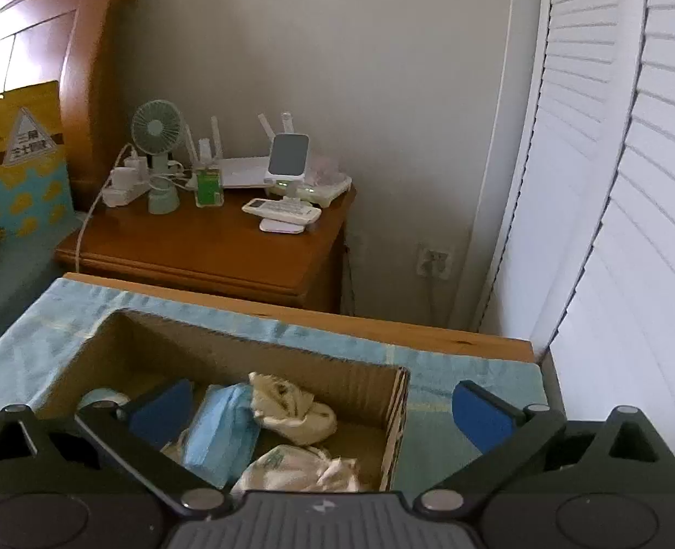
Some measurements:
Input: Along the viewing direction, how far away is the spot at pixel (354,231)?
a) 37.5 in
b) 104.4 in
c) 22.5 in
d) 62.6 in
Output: a
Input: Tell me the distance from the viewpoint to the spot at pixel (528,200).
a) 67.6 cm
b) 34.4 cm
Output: a
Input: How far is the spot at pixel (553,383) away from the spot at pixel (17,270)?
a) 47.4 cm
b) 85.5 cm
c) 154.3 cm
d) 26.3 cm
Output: b
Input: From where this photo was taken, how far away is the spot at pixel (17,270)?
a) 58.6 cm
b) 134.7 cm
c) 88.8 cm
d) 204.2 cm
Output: a
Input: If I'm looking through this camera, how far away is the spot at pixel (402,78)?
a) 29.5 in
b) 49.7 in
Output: a
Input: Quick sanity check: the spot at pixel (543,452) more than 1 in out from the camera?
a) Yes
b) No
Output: a
